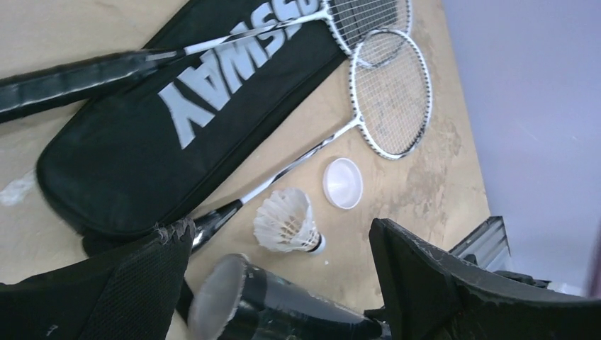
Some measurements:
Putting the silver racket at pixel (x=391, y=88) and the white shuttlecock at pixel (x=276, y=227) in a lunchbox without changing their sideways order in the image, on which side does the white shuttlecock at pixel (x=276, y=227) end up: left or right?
left
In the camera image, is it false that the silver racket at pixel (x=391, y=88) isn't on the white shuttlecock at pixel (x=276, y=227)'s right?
yes
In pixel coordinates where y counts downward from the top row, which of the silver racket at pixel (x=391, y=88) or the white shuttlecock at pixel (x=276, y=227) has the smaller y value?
the silver racket
